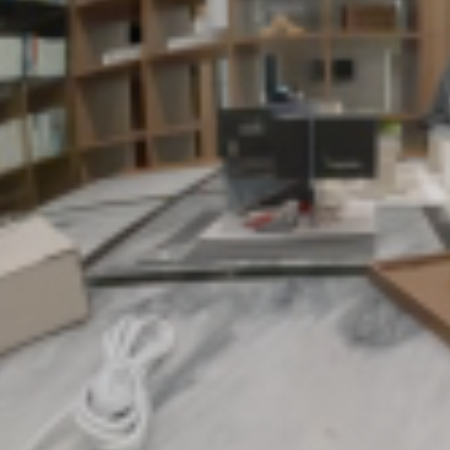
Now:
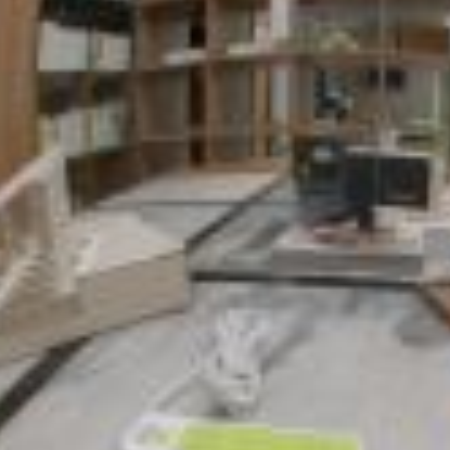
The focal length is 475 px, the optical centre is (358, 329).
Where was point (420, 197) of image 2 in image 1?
[366, 164]
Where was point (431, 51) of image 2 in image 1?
[377, 28]
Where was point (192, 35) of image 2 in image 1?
[131, 34]
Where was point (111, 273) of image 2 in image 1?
out of view
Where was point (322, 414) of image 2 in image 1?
out of view
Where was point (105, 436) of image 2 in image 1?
out of view
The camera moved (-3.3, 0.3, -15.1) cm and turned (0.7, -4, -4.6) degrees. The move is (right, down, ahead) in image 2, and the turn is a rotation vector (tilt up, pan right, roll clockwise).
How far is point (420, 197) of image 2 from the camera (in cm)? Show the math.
In image 1: (366, 164)
Lens distortion: too large to triangulate
Depth ≈ 82.1 cm
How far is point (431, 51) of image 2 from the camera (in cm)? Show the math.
In image 1: (377, 28)
Lens distortion: too large to triangulate
Depth ≈ 270.0 cm
